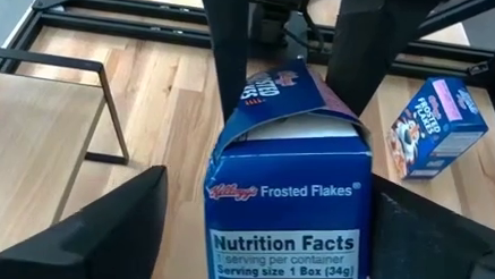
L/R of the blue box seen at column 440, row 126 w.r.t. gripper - Right.
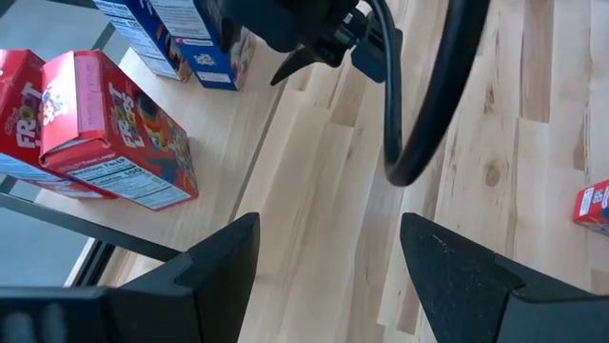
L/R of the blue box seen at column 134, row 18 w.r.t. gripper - Left.
